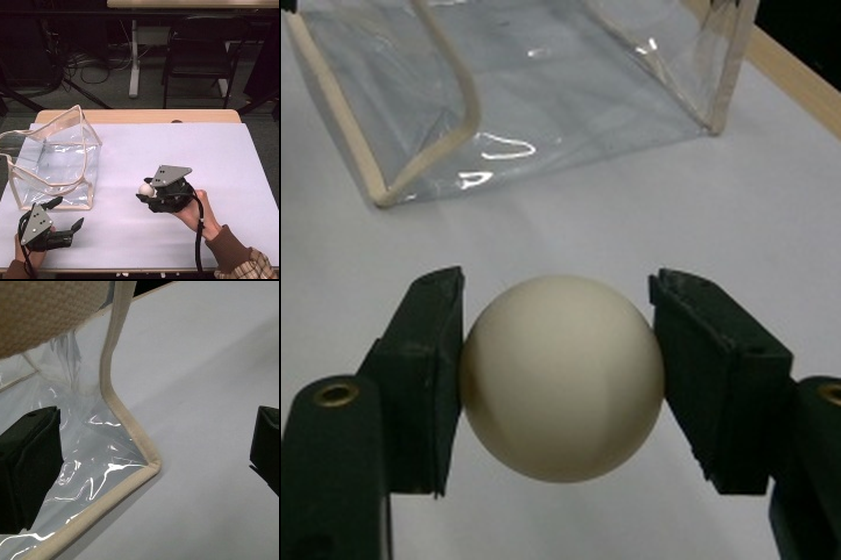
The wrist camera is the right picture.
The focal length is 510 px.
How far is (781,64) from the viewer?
0.491 metres

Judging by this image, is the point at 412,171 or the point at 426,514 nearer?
the point at 426,514

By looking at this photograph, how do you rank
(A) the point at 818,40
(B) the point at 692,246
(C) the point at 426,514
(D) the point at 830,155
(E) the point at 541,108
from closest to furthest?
(C) the point at 426,514
(B) the point at 692,246
(E) the point at 541,108
(D) the point at 830,155
(A) the point at 818,40

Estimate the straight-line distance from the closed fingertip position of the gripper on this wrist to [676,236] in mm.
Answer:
200

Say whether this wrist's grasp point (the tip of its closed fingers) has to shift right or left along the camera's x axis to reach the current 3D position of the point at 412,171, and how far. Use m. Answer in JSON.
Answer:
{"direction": "left", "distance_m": 0.075}

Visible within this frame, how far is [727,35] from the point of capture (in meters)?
0.319

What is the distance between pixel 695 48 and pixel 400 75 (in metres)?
0.246

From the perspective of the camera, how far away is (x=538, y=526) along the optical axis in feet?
0.632

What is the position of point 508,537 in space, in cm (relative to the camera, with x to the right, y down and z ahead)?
(-2.0, 9.6, 18.8)

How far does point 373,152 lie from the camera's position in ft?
0.941

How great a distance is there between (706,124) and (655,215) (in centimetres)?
10.4

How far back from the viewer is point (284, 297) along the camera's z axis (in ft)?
0.730

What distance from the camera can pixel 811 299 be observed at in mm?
292

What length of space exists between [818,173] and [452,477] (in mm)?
314

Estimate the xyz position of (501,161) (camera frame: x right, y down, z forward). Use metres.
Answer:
(-0.037, -0.071, 0.305)

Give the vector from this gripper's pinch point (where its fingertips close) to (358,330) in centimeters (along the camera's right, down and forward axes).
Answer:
(-9.0, 1.6, 10.9)

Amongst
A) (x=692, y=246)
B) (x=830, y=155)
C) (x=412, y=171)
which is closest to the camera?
(x=412, y=171)

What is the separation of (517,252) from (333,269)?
0.092 meters

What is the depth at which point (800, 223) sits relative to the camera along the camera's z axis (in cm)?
32.9

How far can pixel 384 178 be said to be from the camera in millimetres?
272

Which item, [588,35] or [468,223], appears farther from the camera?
[588,35]

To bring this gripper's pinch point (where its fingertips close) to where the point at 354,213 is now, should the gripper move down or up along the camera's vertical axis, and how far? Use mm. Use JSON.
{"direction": "up", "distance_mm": 41}

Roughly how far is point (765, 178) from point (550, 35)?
0.652ft

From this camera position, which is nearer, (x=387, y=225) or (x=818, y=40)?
(x=387, y=225)

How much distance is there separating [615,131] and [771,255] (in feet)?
0.419

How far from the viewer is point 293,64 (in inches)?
12.48

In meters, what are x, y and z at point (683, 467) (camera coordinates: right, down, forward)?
(0.051, 0.079, 0.219)
